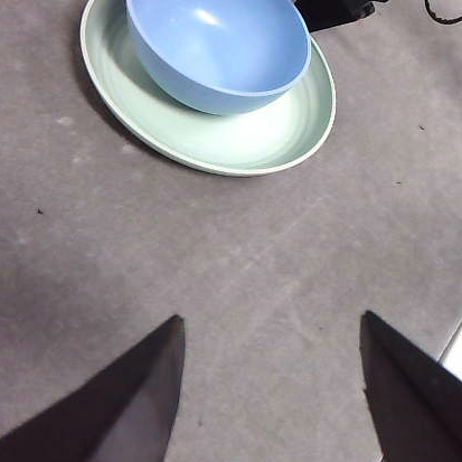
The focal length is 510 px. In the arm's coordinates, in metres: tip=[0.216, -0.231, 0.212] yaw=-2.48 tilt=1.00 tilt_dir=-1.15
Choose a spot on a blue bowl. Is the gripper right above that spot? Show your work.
Blue bowl: pixel (216, 31)
Where the gripper would land: (153, 452)
Error right in the image: about 0.005 m
Error up in the image: about 0.313 m
Image right, in the arm's axes = (cos(yaw), sin(yaw)) = (cos(-2.48), sin(-2.48)) = (-0.789, -0.614)
Image up, in the arm's axes = (-sin(yaw), cos(yaw)) = (0.614, -0.789)
Move = error right * image right + error up * image up = 0.005 * (-0.789, -0.614) + 0.313 * (0.614, -0.789) = (0.188, -0.250) m
New position = tip + move = (0.216, -0.231) + (0.188, -0.250) = (0.404, -0.481) m
Length of the move = sqrt(0.188^2 + (-0.250)^2) = 0.313 m
Lined up (within 0.02 m)? 0.313 >= 0.02, so no
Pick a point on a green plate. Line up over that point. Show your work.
Green plate: pixel (243, 139)
Where the gripper would land: (153, 452)
Error right in the image: about 0.037 m
Error up in the image: about 0.216 m
Image right, in the arm's axes = (cos(yaw), sin(yaw)) = (cos(-2.48), sin(-2.48)) = (-0.789, -0.614)
Image up, in the arm's axes = (-sin(yaw), cos(yaw)) = (0.614, -0.789)
Move = error right * image right + error up * image up = 0.037 * (-0.789, -0.614) + 0.216 * (0.614, -0.789) = (0.103, -0.193) m
New position = tip + move = (0.216, -0.231) + (0.103, -0.193) = (0.319, -0.424) m
Length of the move = sqrt(0.103^2 + (-0.193)^2) = 0.219 m
Lined up to begin with (within 0.02 m)? 0.219 >= 0.02, so no
